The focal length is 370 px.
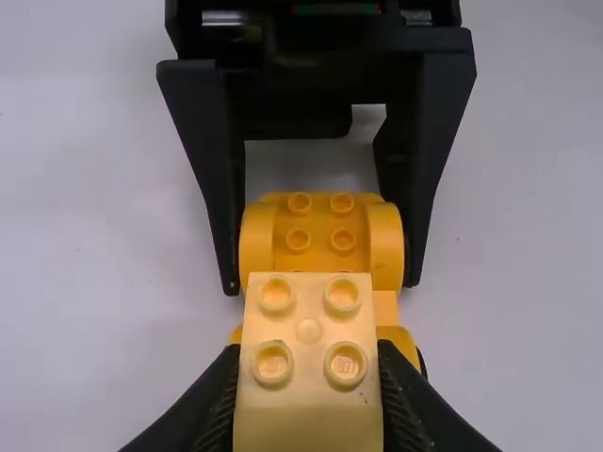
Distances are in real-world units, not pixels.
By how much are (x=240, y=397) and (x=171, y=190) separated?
12.1cm

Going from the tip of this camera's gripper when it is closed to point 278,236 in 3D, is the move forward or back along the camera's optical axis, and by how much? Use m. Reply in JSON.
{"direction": "forward", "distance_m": 0.039}

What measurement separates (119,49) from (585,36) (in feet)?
0.985

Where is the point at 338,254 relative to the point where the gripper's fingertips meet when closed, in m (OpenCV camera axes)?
(0.010, -0.026, 0.036)

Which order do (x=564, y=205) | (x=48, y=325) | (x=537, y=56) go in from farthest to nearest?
(x=537, y=56) → (x=564, y=205) → (x=48, y=325)

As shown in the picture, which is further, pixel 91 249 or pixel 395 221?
pixel 91 249

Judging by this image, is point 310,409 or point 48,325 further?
point 48,325

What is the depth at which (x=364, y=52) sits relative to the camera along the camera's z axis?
0.379ft

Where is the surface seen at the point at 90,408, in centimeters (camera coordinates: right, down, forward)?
(-7.6, 6.2, 12.6)

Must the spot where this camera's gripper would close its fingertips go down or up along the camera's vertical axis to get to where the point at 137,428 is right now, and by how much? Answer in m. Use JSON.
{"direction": "down", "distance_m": 0.033}

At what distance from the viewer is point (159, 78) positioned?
0.114 meters

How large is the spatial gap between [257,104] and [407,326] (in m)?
0.106

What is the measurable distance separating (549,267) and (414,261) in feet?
0.203

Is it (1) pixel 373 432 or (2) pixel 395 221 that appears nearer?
(1) pixel 373 432

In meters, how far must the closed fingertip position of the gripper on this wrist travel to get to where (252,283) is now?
0.026

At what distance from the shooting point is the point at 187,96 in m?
0.115

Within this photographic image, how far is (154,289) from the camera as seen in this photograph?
0.149 meters

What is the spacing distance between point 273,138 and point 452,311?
0.342 ft

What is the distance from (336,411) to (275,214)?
0.072 m

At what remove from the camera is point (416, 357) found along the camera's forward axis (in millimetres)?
104

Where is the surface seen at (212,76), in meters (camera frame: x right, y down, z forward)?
(-0.030, -0.048, 0.115)

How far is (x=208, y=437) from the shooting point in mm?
62

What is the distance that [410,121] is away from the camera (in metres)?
0.129

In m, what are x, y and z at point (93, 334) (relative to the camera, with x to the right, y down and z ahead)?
(-0.083, 0.040, 0.140)

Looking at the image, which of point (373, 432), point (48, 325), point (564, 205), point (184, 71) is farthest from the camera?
point (564, 205)

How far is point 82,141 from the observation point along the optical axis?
194mm

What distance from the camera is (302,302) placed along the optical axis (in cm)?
9.5
